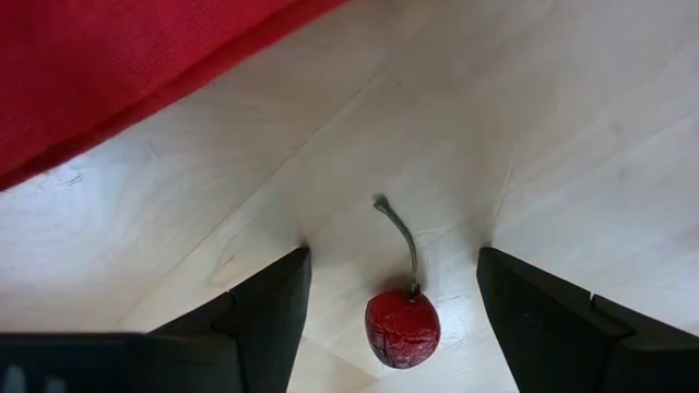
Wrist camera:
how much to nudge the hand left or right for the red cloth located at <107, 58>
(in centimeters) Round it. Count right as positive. -5
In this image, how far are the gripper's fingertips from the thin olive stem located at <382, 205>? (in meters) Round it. 0.02
